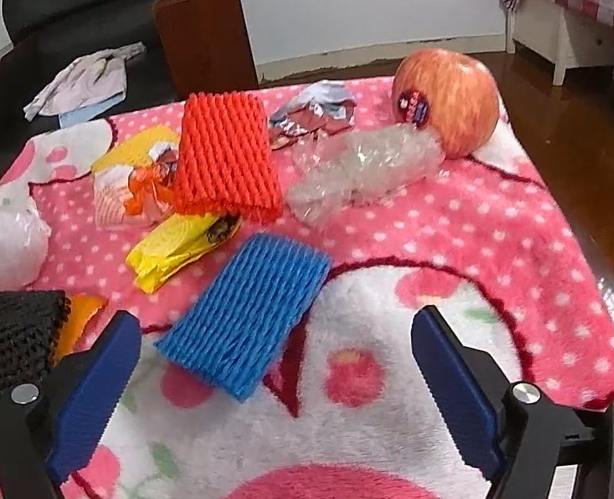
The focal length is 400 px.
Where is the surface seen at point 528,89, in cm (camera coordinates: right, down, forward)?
(91.2, -61.1, 131.7)

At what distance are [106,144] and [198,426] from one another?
30.6cm

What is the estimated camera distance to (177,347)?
0.182 metres

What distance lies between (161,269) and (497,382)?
184 millimetres

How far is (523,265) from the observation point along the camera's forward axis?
0.200 meters

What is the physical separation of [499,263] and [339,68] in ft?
5.016

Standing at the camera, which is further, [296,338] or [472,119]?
[472,119]

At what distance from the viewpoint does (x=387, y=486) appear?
138 mm

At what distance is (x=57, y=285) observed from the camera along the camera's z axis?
0.776 ft

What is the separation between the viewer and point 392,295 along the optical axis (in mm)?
206

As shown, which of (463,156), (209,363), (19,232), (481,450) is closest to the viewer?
(481,450)

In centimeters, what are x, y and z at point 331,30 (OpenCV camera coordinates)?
(11.6, -88.7, 143.2)

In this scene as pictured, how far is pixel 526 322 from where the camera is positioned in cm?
17.8

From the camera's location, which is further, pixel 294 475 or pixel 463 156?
pixel 463 156

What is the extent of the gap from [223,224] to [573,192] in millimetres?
1085

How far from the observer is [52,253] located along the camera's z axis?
0.259 metres

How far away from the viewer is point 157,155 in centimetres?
26.8

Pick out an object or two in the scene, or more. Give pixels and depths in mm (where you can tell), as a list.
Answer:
- apple (444, 107): 237 mm
- orange-red foam net (225, 158)
- clear crushed plastic bag (363, 171)
- yellow wrapper (178, 247): 224 mm
- blue foam net (248, 311)
